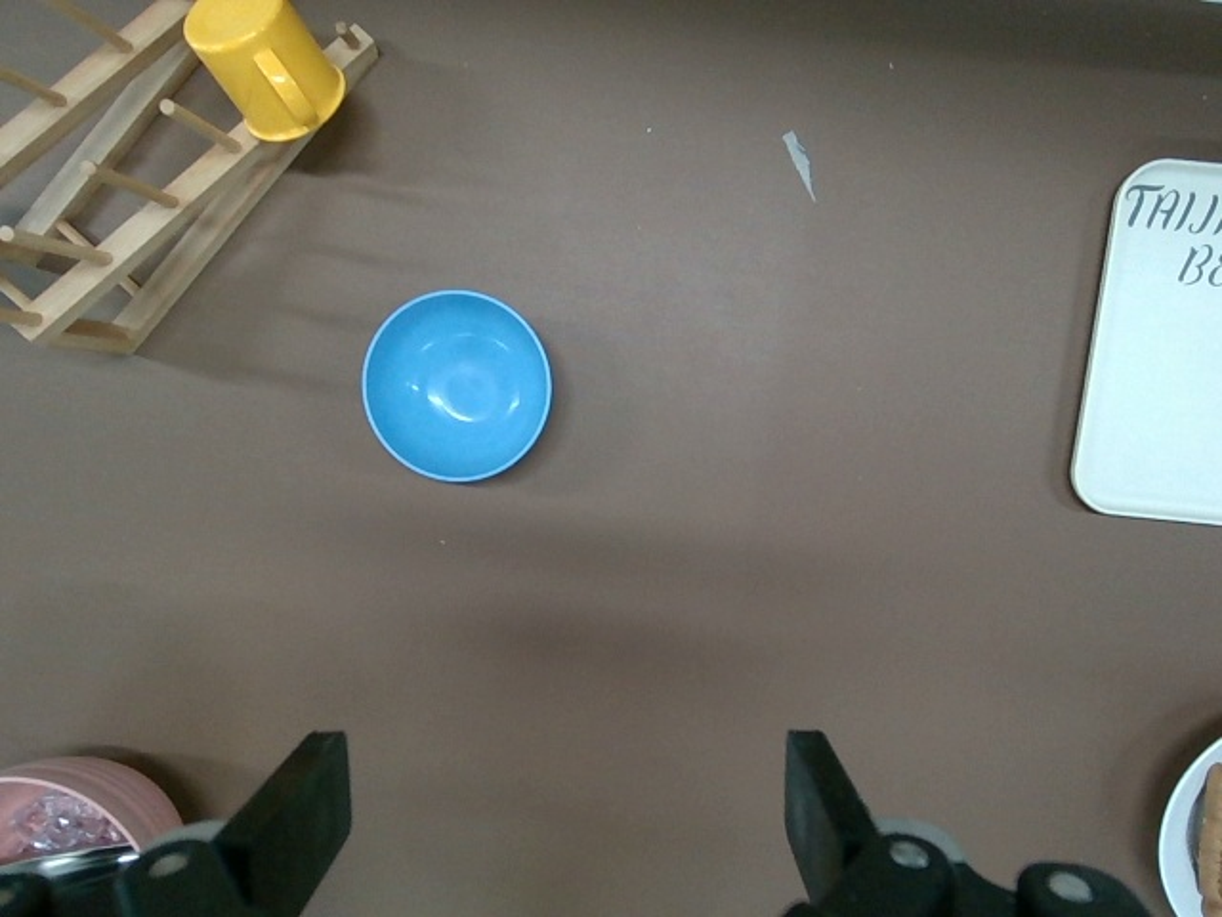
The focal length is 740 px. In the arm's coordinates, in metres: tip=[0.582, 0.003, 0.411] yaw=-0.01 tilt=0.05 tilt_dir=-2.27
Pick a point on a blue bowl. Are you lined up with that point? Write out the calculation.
Blue bowl: at (455, 388)
Spot straight below the gripper: (622, 477)
Offset right in the image ≈ -0.125 m
Offset up in the image ≈ 0.072 m
Image right, in the arm's axes = (cos(yaw), sin(yaw)) = (cos(-0.01), sin(-0.01)) = (1.000, -0.010)
Image up, in the arm's axes = (-sin(yaw), cos(yaw)) = (0.010, 1.000)
Move = offset right × image right + offset up × image up = -0.125 × (1.000, -0.010) + 0.072 × (0.010, 1.000) = (-0.124, 0.073) m
New position = tip + move = (0.582, 0.003) + (-0.124, 0.073) = (0.458, 0.076) m
Distance to move = √((-0.124)² + 0.073²) = 0.144 m
Lined up (within 0.02 m)? 0.144 ≥ 0.02, so no
